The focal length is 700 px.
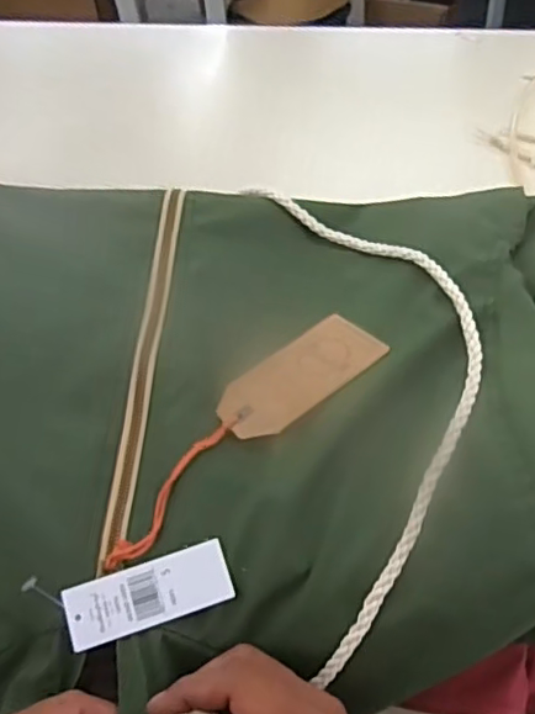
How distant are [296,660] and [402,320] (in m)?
0.21

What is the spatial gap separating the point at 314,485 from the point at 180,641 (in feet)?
0.34

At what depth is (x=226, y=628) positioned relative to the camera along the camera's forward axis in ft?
1.14

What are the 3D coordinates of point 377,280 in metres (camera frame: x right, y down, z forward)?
(0.072, -0.046, 0.456)

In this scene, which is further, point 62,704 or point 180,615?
point 180,615

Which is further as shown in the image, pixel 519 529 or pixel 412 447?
pixel 412 447

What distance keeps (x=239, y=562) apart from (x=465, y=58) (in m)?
0.85

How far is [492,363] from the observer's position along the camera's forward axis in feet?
1.24

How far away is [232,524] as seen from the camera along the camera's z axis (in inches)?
14.27

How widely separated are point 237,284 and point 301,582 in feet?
0.69

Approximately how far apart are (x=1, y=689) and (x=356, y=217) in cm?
36.7

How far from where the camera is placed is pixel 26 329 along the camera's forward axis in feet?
1.48

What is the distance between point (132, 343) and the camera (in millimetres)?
452

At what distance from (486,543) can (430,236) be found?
21.3 centimetres

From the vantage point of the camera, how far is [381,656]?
1.067ft

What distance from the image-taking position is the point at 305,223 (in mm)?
511

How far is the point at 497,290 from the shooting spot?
41.0 cm

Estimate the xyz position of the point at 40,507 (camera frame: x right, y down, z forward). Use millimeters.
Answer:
(-119, 82, 383)

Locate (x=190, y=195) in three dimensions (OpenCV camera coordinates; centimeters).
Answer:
(-5.0, -10.8, 52.5)

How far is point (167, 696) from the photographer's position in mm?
307
